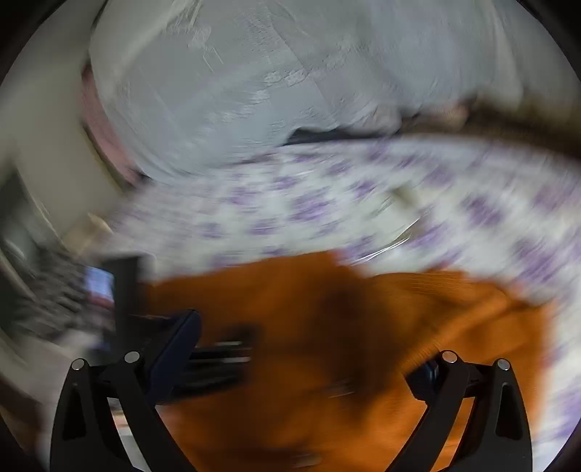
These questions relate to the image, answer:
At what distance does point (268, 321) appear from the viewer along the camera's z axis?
0.21 m

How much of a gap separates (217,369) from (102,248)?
3.097ft

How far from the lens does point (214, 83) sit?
482 mm

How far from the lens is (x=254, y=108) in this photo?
517 millimetres

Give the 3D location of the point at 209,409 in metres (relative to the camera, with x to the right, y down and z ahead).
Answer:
(-0.078, 0.152, 0.159)

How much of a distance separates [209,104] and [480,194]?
0.69 meters

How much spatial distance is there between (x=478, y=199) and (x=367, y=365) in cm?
22.3

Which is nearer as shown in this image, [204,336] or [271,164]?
[204,336]

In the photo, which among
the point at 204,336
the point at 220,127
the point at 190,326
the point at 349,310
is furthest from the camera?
the point at 220,127

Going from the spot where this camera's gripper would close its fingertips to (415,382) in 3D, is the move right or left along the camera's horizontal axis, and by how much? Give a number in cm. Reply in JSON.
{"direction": "right", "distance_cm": 4.9}

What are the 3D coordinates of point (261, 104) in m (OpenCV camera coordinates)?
(-0.081, -0.377, 0.500)

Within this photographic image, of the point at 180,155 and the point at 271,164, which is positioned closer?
the point at 271,164

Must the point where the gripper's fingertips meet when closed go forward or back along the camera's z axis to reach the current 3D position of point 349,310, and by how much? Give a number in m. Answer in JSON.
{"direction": "forward", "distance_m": 0.064}

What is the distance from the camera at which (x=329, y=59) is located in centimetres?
35.1

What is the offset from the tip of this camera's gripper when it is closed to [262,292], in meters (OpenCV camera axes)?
(-0.034, 0.014, 0.114)

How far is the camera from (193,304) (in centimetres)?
27.2

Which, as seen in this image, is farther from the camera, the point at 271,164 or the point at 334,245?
the point at 271,164

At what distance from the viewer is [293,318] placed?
0.681ft

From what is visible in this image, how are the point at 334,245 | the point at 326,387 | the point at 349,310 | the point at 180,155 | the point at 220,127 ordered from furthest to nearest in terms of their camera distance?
the point at 180,155
the point at 220,127
the point at 334,245
the point at 349,310
the point at 326,387

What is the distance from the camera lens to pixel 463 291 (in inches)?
5.91

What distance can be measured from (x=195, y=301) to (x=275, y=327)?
131 millimetres

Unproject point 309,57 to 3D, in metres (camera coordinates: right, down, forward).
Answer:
(0.038, -0.422, 0.366)

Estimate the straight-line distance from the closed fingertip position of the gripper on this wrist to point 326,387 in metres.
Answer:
0.07

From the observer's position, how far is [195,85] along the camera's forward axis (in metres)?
0.49

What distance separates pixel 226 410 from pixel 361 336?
0.14 meters

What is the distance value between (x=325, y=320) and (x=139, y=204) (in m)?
1.01

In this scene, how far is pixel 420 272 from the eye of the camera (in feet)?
0.65
